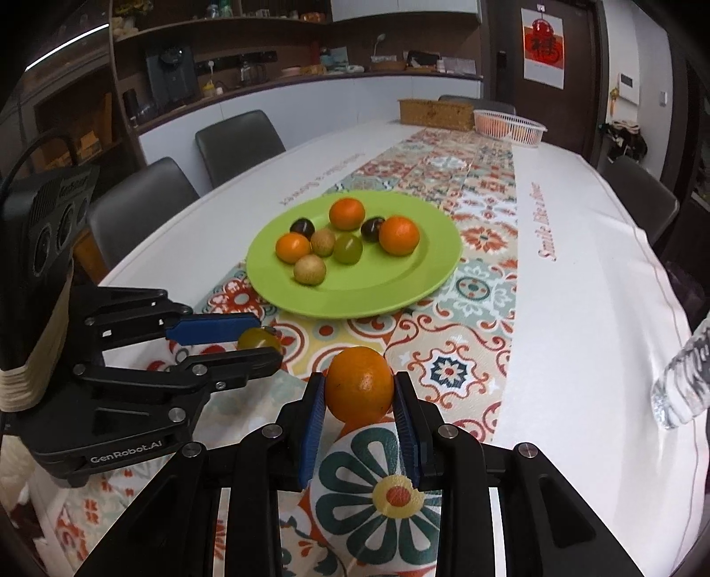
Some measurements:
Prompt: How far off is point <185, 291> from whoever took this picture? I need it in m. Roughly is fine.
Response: The depth is 0.27 m.

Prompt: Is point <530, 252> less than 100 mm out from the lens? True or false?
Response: false

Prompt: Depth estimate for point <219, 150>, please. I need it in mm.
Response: 835 mm from the camera.

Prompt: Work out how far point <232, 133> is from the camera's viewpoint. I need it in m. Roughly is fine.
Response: The camera is 0.86 m from point <232, 133>.

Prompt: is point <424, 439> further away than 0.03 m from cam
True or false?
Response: true

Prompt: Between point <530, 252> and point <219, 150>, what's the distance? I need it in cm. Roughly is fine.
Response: 108 cm

